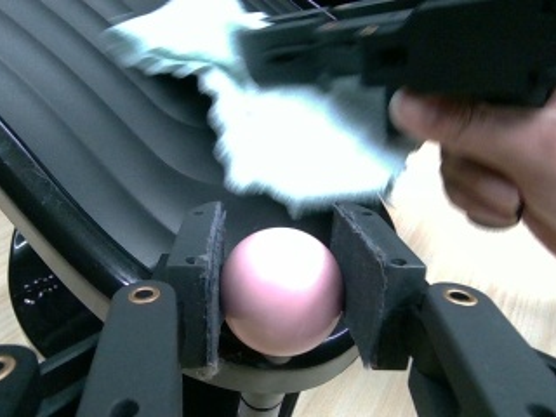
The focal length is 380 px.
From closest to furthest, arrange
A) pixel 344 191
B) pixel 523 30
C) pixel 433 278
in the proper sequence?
pixel 523 30 < pixel 344 191 < pixel 433 278

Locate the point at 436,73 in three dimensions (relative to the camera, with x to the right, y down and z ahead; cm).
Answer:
(5.3, -4.5, 13.0)

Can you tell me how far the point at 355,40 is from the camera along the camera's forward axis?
0.14 meters

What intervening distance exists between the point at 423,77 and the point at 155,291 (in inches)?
4.46

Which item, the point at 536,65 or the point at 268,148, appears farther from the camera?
the point at 268,148

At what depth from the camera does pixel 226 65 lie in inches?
6.68

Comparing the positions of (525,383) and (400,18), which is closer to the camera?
(525,383)

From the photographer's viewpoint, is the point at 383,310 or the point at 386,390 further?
the point at 386,390

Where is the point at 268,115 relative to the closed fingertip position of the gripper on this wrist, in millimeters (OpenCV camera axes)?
(-4, -48, 52)

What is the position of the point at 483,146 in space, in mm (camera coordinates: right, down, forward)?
(75, -23, 144)

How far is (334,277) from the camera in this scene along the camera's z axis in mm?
90

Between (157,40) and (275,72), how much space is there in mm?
56

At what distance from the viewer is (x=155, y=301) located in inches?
2.54

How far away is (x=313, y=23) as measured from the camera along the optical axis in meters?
0.15

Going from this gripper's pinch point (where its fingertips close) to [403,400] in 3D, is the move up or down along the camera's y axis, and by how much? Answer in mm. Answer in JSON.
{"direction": "down", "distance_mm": 99}

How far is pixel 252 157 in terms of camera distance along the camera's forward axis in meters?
0.16

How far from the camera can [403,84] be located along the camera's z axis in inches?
5.37

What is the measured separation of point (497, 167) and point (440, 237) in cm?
18.7

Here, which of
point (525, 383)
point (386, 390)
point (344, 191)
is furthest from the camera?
point (386, 390)

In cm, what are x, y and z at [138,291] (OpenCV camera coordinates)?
(-2.6, 1.5, 6.7)

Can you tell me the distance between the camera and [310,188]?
0.511 feet

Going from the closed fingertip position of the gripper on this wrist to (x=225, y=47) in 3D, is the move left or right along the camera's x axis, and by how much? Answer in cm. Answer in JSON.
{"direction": "left", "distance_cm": 2.4}

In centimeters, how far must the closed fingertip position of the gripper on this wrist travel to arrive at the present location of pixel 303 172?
5.0

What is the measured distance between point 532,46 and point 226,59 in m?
0.11

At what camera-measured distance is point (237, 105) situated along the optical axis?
16.6cm

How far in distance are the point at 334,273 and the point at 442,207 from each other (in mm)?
301

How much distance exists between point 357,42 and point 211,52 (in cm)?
6.7
